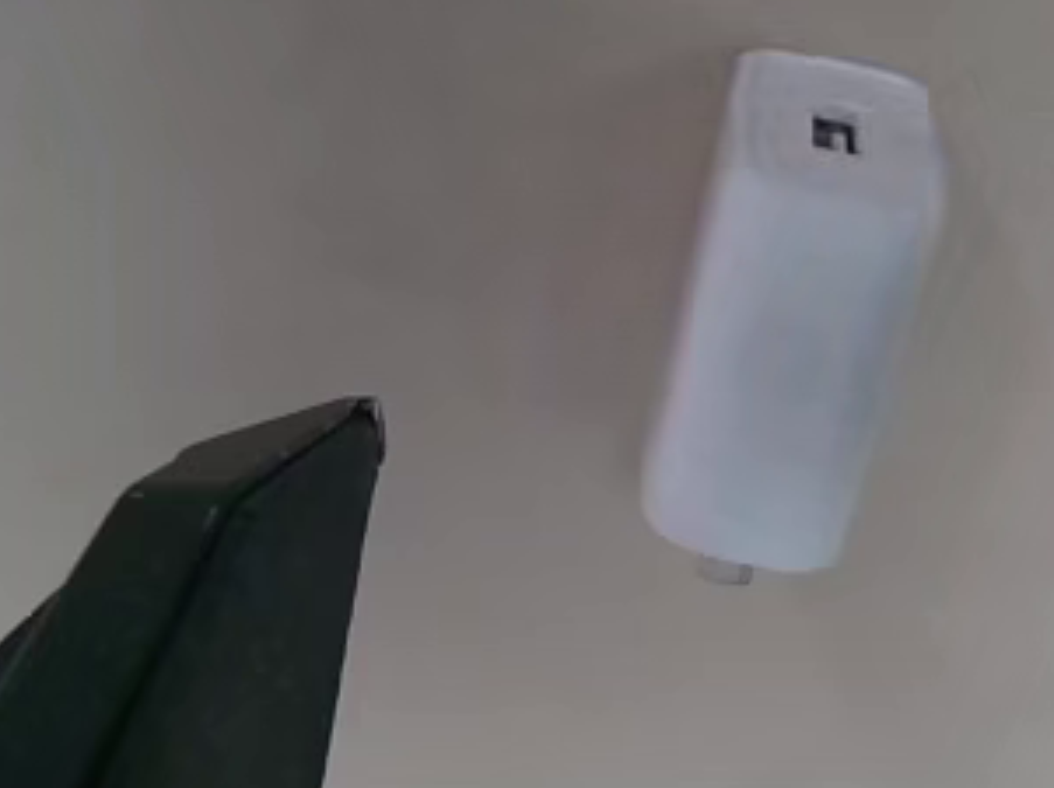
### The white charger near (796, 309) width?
0.9 inches

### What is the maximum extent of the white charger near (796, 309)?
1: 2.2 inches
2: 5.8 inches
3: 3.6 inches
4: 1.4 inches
1

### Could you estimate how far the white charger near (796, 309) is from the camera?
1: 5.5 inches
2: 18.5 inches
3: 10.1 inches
1

